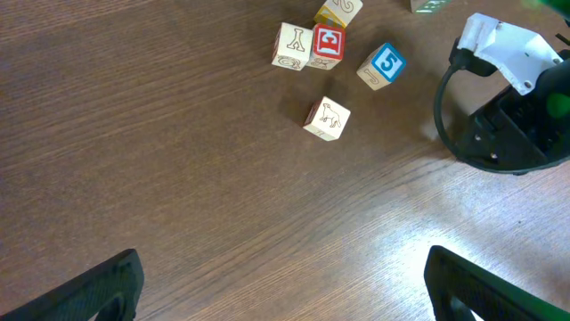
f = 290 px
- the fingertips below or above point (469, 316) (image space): above
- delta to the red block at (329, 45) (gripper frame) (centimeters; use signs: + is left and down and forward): (-4, -5, 22)
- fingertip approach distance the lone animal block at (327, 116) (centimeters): 19
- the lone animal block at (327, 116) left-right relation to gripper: right
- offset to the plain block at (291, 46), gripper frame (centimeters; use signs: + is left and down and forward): (-1, -5, 21)
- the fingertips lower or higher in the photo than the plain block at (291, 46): lower
